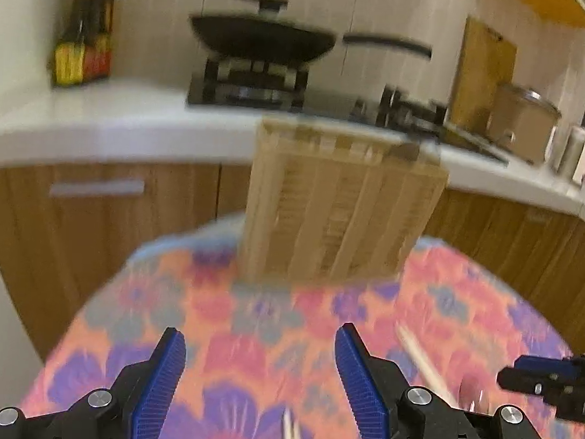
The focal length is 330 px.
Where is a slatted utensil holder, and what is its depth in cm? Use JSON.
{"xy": [340, 207], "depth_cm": 27.8}
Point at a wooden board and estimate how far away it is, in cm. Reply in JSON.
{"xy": [487, 61], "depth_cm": 90.0}
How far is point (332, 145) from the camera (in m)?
0.314
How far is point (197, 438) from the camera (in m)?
0.194
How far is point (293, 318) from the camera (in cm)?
29.7
